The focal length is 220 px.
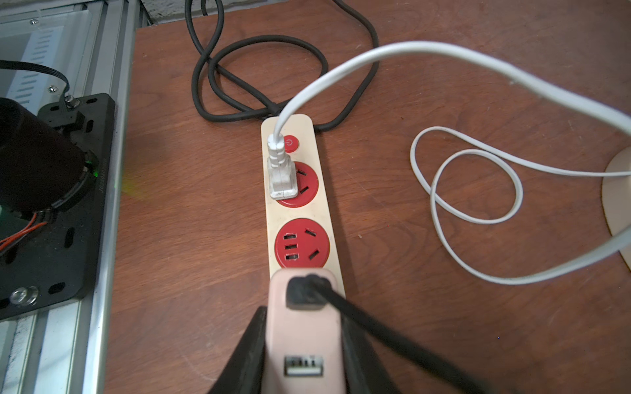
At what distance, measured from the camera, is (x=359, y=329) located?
0.08 meters

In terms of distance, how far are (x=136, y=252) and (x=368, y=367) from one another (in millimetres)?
185

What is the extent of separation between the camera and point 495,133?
0.21 meters

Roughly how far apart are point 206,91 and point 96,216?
15.1 cm

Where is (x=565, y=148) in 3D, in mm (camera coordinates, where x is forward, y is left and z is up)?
(204, -241, 39)

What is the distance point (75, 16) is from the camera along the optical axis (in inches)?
12.07

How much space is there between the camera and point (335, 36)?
0.908ft

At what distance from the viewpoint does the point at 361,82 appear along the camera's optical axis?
0.24 metres

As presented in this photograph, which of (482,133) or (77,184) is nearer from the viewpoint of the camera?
(77,184)

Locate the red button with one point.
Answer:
(290, 143)

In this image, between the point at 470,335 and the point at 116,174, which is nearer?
the point at 470,335

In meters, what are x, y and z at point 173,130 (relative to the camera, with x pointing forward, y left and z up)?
(0.221, 0.132, 0.058)

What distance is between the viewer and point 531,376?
0.450 ft

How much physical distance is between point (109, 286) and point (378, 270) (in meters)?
0.20

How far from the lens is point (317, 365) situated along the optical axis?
0.07 metres

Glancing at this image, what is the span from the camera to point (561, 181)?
0.625 ft

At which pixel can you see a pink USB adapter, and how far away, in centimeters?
(304,337), 7.3 centimeters

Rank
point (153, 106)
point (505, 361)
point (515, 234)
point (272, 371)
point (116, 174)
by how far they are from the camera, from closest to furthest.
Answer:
point (272, 371) → point (505, 361) → point (515, 234) → point (116, 174) → point (153, 106)

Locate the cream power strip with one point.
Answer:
[326,219]

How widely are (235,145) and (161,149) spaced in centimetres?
7.0
